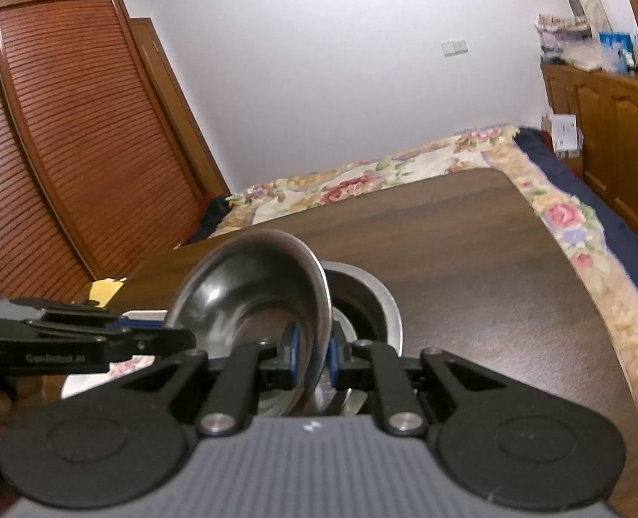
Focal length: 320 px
Seen from the camera, point (370, 174) lies at a depth of 1.29m.
The Euclidean distance from point (526, 345) to point (480, 103) measures 2.06m.
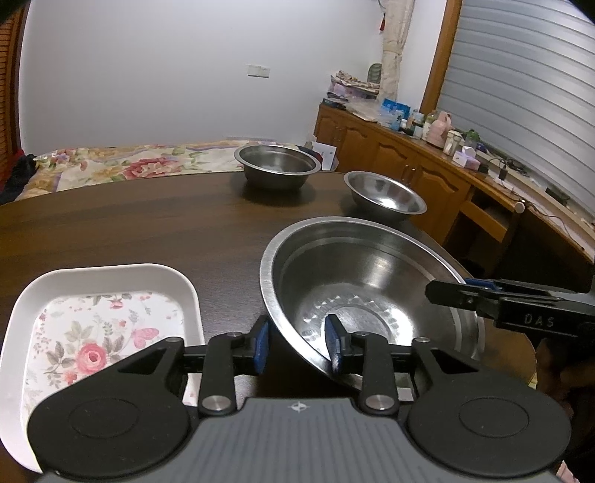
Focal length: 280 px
Seen from the camera, point (333, 258) lies at a depth of 0.25m.
The Euclidean distance from point (333, 258) to point (507, 266) measures 0.67m.
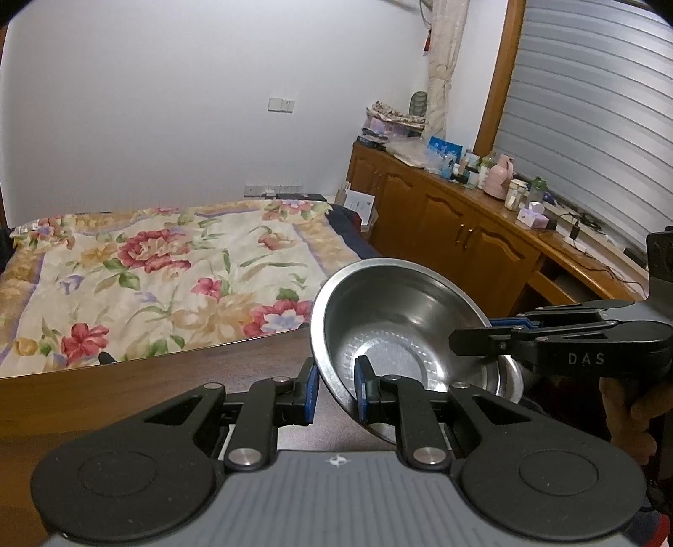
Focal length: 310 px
Seen from the camera, point (472, 132) lies at a depth of 1.65m.
The Euclidean distance from point (470, 64) to point (572, 371) measures 2.17m.
